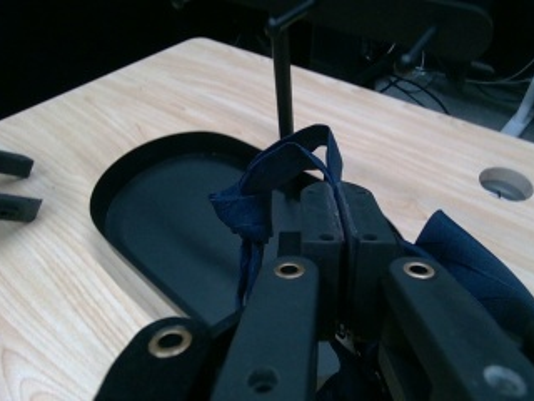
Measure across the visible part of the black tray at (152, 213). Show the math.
True size ~ 12.1 cm
Edges: (90, 213), (231, 232)
Size in the image = sqrt((231 - 90)**2 + (232 - 213)**2) = 142 px
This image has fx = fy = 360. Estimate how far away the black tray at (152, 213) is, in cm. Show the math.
Distance = focal length * true size / size in the image = 360 * 12.1 / 142 = 30.7 cm
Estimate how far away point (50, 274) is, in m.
0.29
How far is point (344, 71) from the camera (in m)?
1.59
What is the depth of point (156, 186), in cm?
36.0
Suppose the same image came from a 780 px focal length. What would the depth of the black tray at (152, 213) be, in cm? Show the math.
Distance = focal length * true size / size in the image = 780 * 12.1 / 142 = 66.5 cm
